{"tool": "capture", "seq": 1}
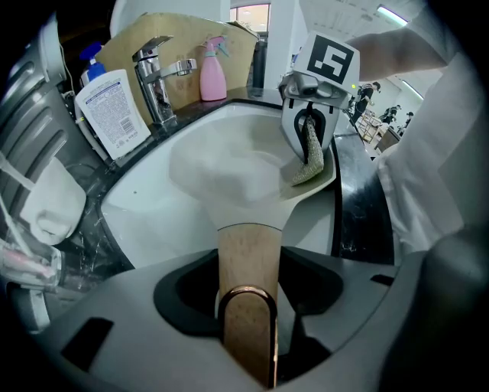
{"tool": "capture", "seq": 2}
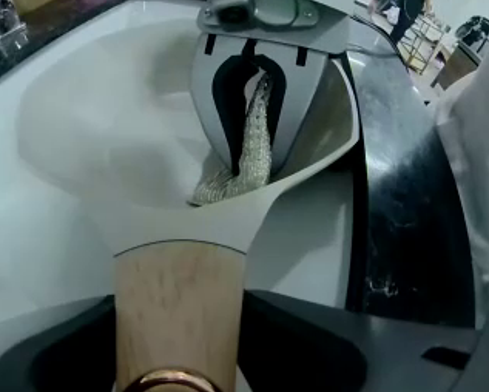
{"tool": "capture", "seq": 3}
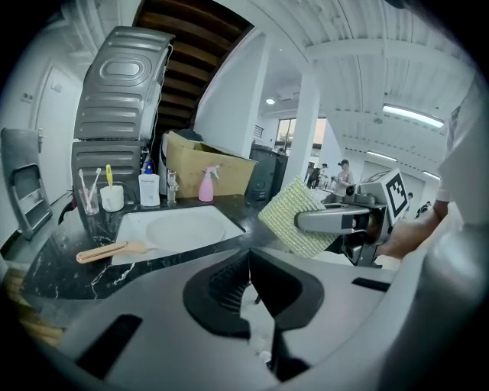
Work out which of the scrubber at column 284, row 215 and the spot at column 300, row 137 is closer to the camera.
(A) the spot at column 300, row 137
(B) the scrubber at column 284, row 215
B
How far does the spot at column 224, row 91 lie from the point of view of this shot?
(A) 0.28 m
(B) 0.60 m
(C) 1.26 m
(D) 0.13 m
C
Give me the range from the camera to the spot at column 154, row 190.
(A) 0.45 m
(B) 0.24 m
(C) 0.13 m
A
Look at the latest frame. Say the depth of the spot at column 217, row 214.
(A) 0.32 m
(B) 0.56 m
B
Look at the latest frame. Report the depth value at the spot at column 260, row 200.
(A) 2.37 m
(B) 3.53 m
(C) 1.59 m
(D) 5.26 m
C
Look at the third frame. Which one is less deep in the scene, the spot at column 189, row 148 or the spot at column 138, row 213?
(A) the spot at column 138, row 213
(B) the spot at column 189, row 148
A
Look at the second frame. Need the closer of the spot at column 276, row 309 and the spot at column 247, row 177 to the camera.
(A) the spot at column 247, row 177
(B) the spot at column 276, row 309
B
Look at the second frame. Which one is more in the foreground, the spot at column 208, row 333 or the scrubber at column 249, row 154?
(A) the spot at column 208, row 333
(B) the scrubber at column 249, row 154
A
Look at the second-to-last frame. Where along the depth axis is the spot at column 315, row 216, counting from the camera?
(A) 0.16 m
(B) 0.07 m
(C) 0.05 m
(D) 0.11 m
A
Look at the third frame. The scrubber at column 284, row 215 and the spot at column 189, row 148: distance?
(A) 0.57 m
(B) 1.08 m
B
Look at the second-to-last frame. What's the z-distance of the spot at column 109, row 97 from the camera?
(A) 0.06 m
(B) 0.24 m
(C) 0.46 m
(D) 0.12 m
B
